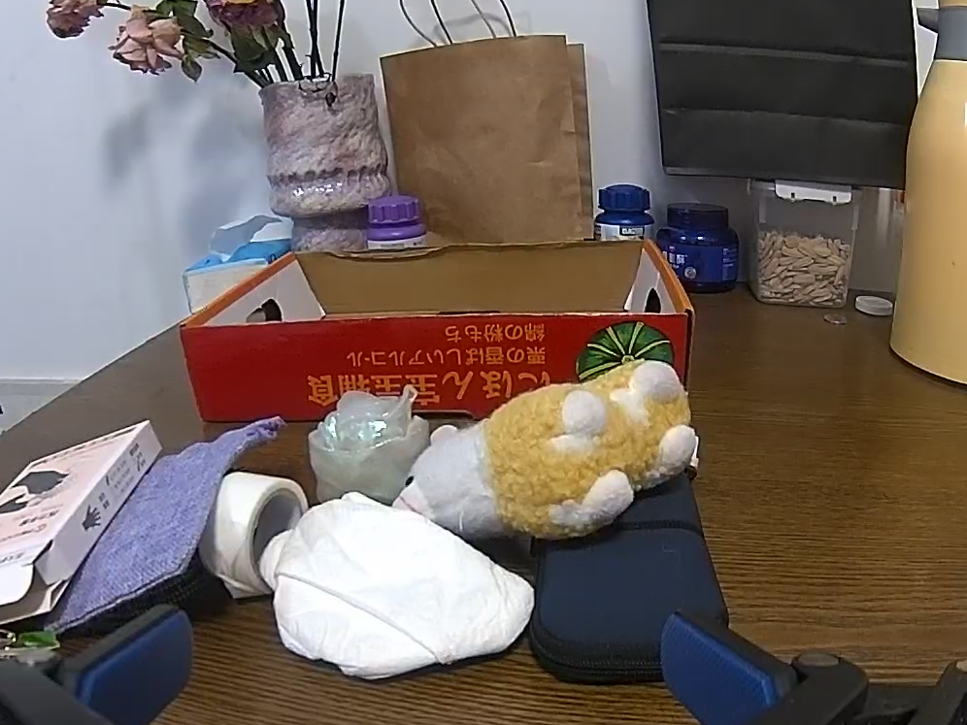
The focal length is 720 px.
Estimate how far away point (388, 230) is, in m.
0.70
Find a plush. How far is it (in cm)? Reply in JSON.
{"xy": [564, 454], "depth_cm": 25.7}
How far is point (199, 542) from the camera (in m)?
0.29
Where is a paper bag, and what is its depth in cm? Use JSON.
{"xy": [488, 121], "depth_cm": 67.0}
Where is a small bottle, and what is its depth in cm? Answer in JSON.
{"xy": [623, 217], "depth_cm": 68.7}
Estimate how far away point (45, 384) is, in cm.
110.6
